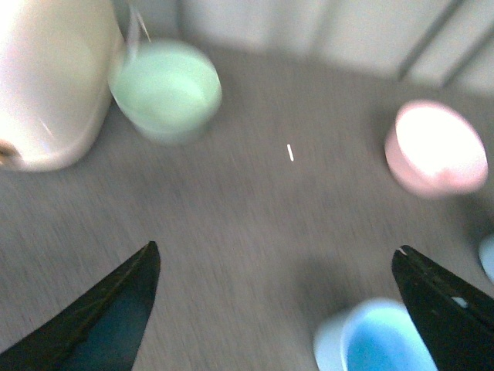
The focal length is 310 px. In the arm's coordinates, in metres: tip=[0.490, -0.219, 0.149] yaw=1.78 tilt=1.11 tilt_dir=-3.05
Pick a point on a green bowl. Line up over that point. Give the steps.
Green bowl: at (167, 88)
Where the gripper would land: (197, 337)
Gap right in the picture ≈ -0.067 m
Gap up in the picture ≈ 0.280 m
Picture right, in the arm's axes = (cos(yaw), sin(yaw)) = (cos(1.78), sin(1.78)) = (-0.208, 0.978)
Picture up, in the arm's axes = (-sin(yaw), cos(yaw)) = (-0.978, -0.208)
Move = gap right × picture right + gap up × picture up = -0.067 × (-0.208, 0.978) + 0.280 × (-0.978, -0.208) = (-0.260, -0.124) m
Target = tip + move = (0.490, -0.219) + (-0.260, -0.124) = (0.230, -0.343) m
Distance to move = √((-0.260)² + (-0.124)²) = 0.288 m
Lined up before the move (within 0.02 m)? 0.288 ≥ 0.02, so no
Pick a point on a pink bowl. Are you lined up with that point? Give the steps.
Pink bowl: at (436, 158)
Where the gripper would land: (197, 337)
Gap right in the picture ≈ 0.298 m
Gap up in the picture ≈ 0.225 m
Picture right, in the arm's axes = (cos(yaw), sin(yaw)) = (cos(1.78), sin(1.78)) = (-0.208, 0.978)
Picture up, in the arm's axes = (-sin(yaw), cos(yaw)) = (-0.978, -0.208)
Move = gap right × picture right + gap up × picture up = 0.298 × (-0.208, 0.978) + 0.225 × (-0.978, -0.208) = (-0.282, 0.245) m
Target = tip + move = (0.490, -0.219) + (-0.282, 0.245) = (0.208, 0.026) m
Distance to move = √((-0.282)² + 0.245²) = 0.374 m
Lined up (within 0.02 m)? 0.374 ≥ 0.02, so no
